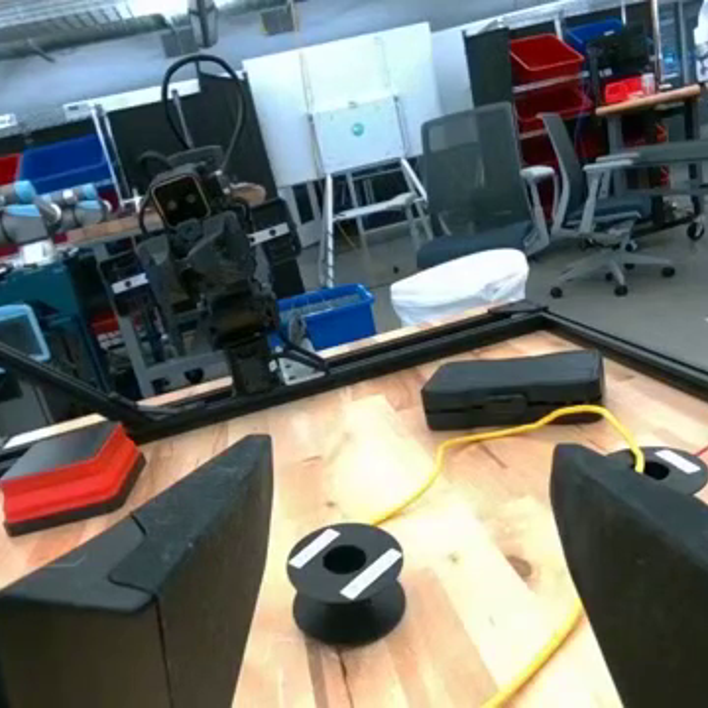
Quick check: width of the small round black plastic reel seen at (347, 557), in inches?
Answer: 2.3
